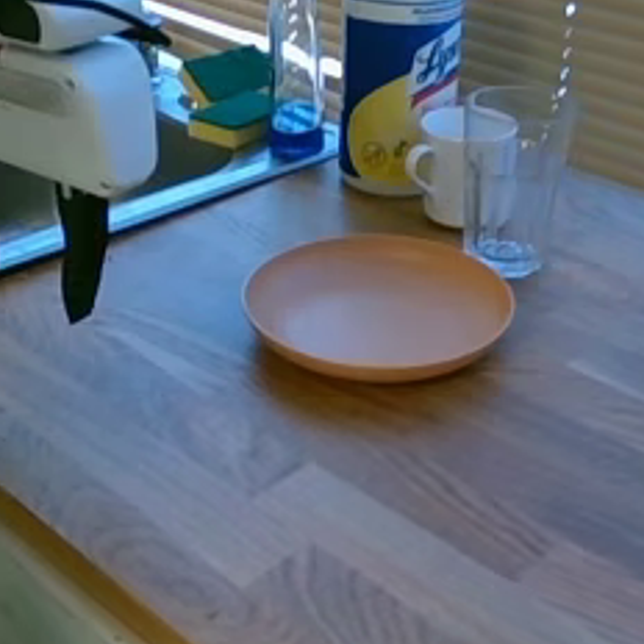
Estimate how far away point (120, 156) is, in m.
0.562
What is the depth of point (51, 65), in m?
0.542
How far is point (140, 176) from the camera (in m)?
0.578
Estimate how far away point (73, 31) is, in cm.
52.7
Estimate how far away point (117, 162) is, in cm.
56.1
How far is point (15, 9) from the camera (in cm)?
53.1
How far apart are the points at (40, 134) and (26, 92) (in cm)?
2.3
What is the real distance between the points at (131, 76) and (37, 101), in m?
0.057
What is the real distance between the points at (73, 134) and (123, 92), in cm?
3.7
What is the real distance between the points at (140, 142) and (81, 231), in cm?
7.4
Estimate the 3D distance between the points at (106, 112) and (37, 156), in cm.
6.6
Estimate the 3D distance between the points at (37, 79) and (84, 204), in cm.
7.2
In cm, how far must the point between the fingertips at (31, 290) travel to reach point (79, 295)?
5.3
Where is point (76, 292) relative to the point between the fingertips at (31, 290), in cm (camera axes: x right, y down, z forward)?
3.7, 0.4, -4.1
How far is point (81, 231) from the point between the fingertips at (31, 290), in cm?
8.4
